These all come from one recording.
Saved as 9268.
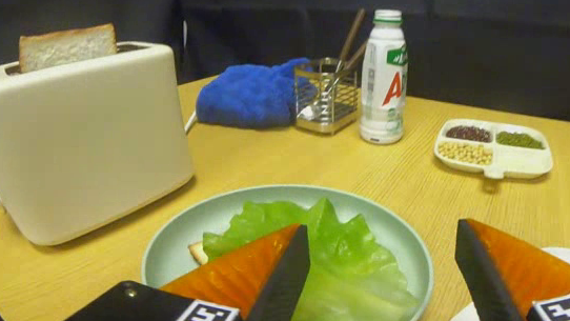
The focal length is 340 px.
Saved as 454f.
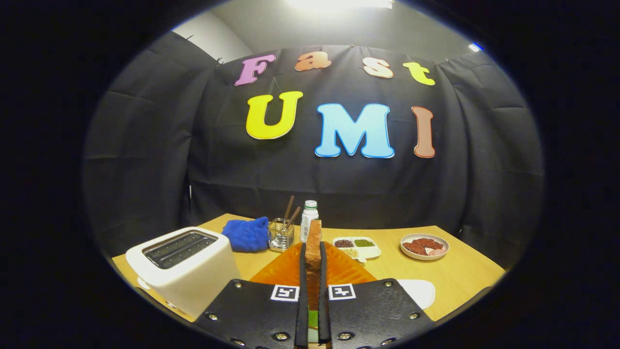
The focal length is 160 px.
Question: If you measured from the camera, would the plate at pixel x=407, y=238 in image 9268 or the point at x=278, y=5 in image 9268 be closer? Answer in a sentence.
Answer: Between the plate at pixel x=407, y=238 in image 9268 and the point at x=278, y=5 in image 9268, the one more in the foreground is the plate at pixel x=407, y=238 in image 9268.

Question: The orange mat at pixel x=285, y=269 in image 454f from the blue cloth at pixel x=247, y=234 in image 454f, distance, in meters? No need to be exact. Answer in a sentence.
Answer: Measured in 3D, the distance from the orange mat at pixel x=285, y=269 in image 454f to the blue cloth at pixel x=247, y=234 in image 454f is 0.45 m.

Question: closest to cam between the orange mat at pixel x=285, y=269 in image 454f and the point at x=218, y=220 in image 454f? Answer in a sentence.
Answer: From the camera's viewpoint, the closer of the orange mat at pixel x=285, y=269 in image 454f and the point at x=218, y=220 in image 454f is the orange mat at pixel x=285, y=269 in image 454f.

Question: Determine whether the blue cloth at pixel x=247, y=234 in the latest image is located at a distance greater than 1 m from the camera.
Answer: No

